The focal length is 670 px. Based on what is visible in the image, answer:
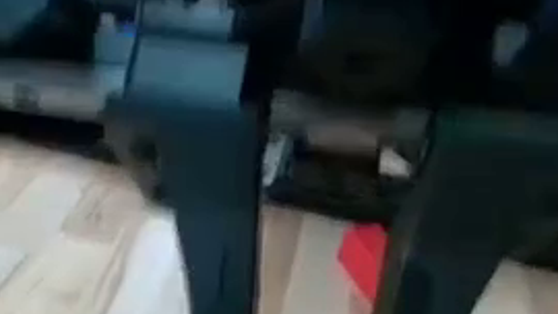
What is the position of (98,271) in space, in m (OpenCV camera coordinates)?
(-0.126, 0.080, 0.451)

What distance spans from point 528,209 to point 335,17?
1.89 inches

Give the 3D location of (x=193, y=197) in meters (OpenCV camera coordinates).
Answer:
(-0.016, 0.008, 0.123)

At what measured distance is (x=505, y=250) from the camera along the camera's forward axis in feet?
0.399

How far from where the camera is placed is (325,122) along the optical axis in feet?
0.473

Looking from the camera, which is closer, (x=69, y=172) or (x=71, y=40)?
(x=71, y=40)

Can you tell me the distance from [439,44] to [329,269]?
39.3cm

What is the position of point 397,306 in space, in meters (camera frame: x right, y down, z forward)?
(0.021, 0.027, 0.119)

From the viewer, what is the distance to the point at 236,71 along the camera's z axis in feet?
0.423

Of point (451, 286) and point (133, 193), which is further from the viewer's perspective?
point (133, 193)

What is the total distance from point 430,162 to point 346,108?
2.8 centimetres

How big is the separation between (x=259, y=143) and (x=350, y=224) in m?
0.457

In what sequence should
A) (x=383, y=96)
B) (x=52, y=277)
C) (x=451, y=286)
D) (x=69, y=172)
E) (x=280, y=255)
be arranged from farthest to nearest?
1. (x=69, y=172)
2. (x=280, y=255)
3. (x=52, y=277)
4. (x=383, y=96)
5. (x=451, y=286)

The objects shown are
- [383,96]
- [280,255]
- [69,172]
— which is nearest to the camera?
[383,96]

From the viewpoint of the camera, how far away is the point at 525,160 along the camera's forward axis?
0.120 metres

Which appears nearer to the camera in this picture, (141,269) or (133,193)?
(141,269)

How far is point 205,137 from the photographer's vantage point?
4.81 inches

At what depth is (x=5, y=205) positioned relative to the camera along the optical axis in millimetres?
493

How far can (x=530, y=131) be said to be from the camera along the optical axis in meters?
0.122

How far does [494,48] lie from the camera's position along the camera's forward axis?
13.9cm

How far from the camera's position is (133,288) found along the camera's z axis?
443mm

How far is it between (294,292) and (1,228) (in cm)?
21.9

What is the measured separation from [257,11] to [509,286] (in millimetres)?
467
